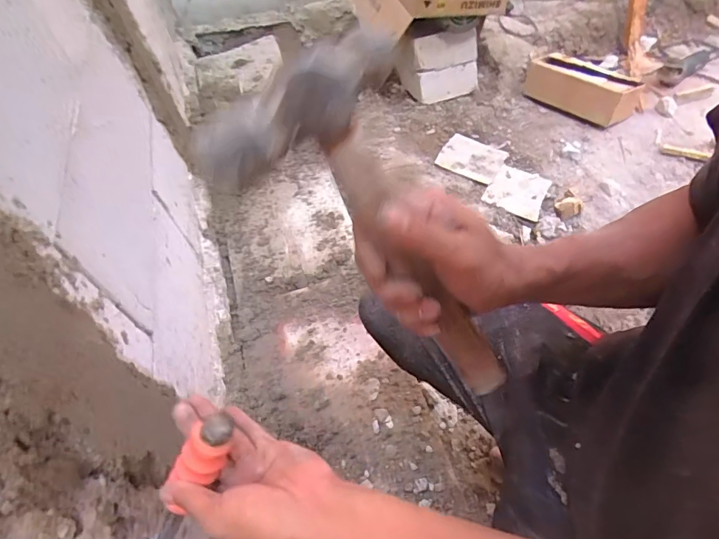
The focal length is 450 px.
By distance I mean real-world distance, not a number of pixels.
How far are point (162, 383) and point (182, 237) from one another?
40.8 centimetres

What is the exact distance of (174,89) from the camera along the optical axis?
140.3cm

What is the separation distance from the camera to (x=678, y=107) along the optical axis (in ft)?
4.137

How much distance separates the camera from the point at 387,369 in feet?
2.629

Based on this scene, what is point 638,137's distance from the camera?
124.3cm

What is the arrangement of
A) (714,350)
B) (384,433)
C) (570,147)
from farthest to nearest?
(570,147)
(384,433)
(714,350)

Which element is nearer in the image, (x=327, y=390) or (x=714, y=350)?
(x=714, y=350)

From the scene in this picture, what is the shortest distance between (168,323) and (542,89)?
1320 mm

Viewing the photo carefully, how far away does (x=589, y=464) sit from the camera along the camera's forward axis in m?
0.372

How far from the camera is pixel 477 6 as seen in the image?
1.180 meters

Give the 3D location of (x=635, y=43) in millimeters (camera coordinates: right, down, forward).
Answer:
(923, -747, 1458)

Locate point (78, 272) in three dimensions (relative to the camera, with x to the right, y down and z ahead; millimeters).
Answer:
(-301, 6, 508)

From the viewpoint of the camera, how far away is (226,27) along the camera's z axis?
1934 mm

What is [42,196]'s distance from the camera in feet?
1.598

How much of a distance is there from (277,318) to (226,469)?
0.550m

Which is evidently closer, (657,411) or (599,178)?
(657,411)

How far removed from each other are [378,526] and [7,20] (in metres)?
0.695

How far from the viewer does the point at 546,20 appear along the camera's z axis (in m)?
1.532

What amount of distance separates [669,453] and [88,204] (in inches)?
25.15

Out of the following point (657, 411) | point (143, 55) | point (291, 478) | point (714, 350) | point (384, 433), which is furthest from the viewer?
point (143, 55)

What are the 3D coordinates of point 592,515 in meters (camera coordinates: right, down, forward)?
(0.207, 0.218, 0.366)

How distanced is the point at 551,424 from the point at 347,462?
346 millimetres

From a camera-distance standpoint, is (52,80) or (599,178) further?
(599,178)
